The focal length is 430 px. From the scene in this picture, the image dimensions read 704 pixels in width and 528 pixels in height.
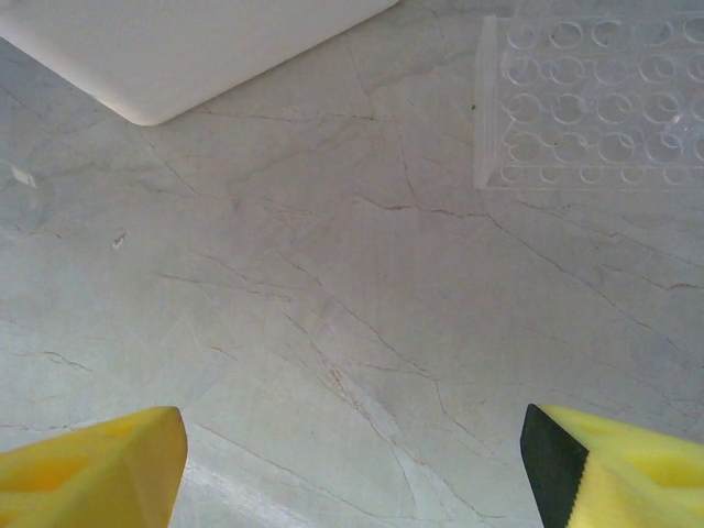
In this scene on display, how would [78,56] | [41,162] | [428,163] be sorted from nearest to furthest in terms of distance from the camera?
[78,56] → [428,163] → [41,162]

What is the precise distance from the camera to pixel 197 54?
216mm

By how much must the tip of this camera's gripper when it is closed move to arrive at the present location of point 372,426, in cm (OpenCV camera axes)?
(1.1, 4.2, 11.5)

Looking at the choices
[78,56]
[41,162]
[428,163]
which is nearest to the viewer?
[78,56]

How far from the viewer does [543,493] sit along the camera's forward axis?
86mm

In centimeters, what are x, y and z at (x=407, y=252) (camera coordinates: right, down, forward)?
(3.1, -0.7, 22.2)

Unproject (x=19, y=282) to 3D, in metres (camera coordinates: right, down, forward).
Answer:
(-0.191, 0.010, 0.250)

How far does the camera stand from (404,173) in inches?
9.07

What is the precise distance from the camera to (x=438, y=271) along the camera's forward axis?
0.714 feet

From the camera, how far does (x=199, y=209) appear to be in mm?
243

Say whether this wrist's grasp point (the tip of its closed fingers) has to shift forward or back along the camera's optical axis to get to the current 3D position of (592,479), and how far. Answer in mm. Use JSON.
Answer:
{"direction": "back", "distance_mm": 25}

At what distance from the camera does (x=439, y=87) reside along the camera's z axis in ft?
0.779

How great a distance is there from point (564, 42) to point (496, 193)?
0.249ft

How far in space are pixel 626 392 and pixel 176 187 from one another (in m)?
0.253

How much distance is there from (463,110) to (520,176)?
0.157ft

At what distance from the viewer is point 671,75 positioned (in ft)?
0.637

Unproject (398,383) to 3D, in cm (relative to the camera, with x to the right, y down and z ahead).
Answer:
(2.5, 5.7, 21.0)

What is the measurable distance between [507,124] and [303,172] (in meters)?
0.107

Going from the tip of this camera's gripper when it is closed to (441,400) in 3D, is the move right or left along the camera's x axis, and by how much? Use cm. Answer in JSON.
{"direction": "right", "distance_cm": 4.4}

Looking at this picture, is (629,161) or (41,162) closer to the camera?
(629,161)

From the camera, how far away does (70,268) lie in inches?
9.72

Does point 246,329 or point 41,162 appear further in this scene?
point 41,162

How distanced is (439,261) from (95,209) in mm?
200

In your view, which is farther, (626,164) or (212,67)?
(212,67)

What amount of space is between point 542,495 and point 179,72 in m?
0.236

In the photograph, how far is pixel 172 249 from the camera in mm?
240

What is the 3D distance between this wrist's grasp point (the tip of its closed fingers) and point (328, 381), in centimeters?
12.4
